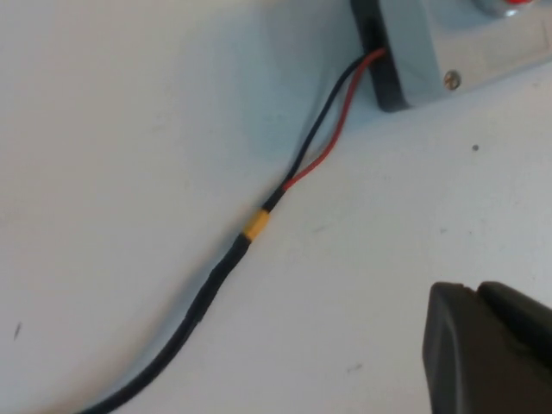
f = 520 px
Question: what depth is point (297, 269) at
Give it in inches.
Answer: 10.7 inches

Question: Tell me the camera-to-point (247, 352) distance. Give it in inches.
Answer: 10.7 inches

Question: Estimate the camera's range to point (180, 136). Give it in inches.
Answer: 10.1 inches

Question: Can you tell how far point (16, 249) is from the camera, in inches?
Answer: 9.9 inches

